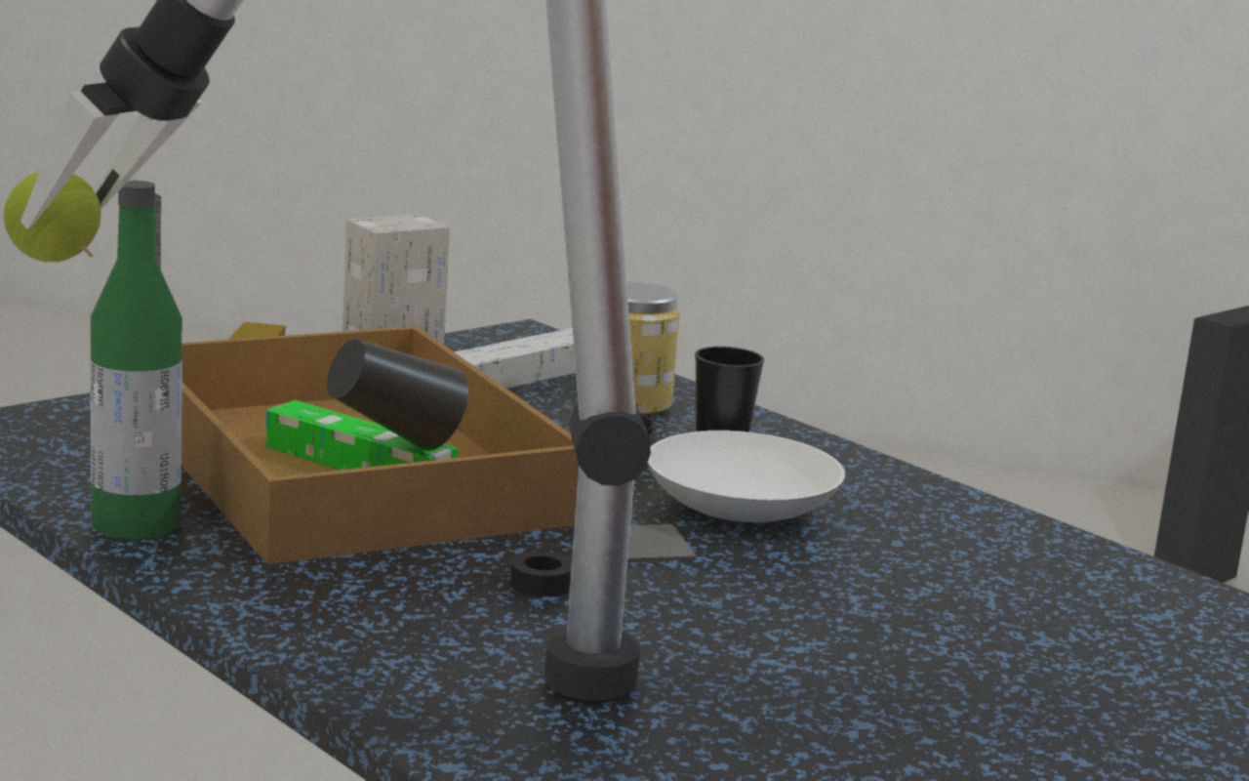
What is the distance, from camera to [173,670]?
133.81 inches

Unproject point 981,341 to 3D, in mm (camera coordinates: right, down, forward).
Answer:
(858, -119, 4723)

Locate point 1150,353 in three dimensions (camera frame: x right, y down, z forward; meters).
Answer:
(1.238, -0.086, 4.613)

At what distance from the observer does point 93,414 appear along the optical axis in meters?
1.666

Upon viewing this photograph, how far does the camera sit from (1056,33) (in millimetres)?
4480

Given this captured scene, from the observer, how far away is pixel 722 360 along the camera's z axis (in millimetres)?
2004

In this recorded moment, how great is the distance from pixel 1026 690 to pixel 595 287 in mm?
480

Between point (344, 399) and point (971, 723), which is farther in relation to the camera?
point (344, 399)

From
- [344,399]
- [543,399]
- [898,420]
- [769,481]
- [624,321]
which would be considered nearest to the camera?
[624,321]

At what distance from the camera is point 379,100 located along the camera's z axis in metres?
5.010

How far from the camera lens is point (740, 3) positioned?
467.3 cm

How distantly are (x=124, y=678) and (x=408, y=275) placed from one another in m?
1.476

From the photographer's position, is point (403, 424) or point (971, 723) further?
point (403, 424)

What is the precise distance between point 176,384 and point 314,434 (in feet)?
0.759

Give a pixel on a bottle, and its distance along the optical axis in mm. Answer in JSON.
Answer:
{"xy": [136, 384], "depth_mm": 1641}

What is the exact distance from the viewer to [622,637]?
4.868 feet

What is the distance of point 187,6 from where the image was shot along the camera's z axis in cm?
122.7

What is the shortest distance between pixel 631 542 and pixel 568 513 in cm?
6.9
